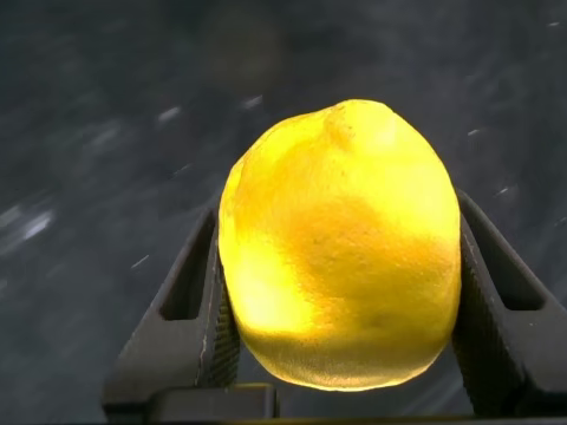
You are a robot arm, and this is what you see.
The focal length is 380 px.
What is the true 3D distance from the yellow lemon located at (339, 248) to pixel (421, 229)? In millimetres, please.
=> approximately 17 mm
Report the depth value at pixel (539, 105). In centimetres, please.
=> approximately 24.1 cm
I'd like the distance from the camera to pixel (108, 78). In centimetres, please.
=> approximately 15.4 cm
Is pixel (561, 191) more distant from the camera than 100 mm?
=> yes
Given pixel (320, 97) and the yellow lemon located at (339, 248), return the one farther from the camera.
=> pixel (320, 97)
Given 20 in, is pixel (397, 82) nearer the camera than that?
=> yes
